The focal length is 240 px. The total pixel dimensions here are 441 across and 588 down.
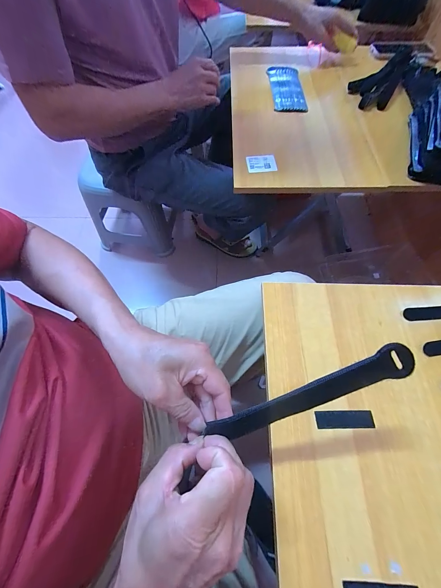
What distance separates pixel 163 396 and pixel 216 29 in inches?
56.51

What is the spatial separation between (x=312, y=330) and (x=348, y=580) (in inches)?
9.79

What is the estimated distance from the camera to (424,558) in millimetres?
239

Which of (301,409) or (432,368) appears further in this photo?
(432,368)

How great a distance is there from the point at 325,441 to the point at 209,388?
0.17 m

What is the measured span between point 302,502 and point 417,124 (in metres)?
0.72

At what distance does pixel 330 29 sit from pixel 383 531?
1.19m

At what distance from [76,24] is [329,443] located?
78.4 cm

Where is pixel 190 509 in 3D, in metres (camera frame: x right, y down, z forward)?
(-0.019, 0.141, 0.158)

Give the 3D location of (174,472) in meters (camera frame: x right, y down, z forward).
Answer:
(-0.038, 0.146, 0.198)

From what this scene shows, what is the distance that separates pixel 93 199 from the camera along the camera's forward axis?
0.81 meters

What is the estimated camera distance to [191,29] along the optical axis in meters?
0.98

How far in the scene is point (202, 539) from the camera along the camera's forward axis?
0.494 ft

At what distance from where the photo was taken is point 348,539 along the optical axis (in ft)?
0.80

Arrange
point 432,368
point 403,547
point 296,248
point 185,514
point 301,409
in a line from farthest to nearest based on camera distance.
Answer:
point 296,248 > point 432,368 > point 403,547 > point 301,409 > point 185,514

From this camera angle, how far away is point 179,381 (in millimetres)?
228

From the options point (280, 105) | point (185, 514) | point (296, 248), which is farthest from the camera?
point (296, 248)

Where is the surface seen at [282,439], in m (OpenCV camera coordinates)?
(0.073, 0.171, 0.284)

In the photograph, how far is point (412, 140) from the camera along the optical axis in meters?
0.51

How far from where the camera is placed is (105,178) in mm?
679

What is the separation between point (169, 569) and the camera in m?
0.15

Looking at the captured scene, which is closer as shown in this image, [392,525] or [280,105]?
[392,525]
